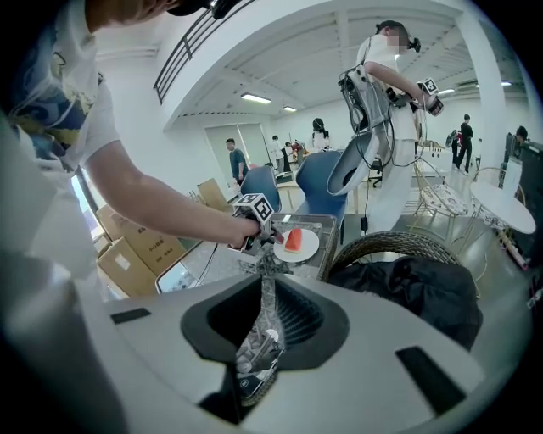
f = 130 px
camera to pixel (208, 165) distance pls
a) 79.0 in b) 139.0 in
b
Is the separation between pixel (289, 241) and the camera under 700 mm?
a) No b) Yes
b
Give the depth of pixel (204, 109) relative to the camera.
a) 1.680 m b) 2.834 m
b
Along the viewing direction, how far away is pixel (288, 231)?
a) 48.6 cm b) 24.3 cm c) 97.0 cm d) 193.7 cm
a
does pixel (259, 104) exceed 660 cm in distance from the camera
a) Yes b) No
b
